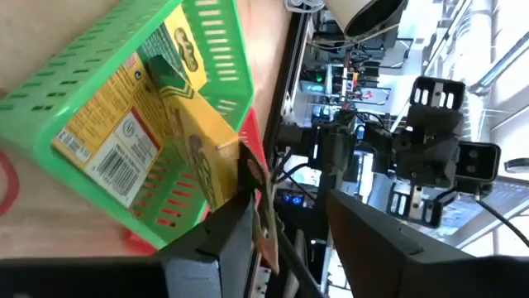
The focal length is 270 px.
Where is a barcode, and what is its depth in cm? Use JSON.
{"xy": [116, 170], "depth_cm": 14.5}
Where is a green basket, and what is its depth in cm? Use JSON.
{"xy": [41, 106], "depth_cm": 9.3}
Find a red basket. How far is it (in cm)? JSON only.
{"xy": [249, 133], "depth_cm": 27.0}
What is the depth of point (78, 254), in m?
0.158
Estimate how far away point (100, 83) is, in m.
0.097
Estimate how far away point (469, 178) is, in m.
0.308
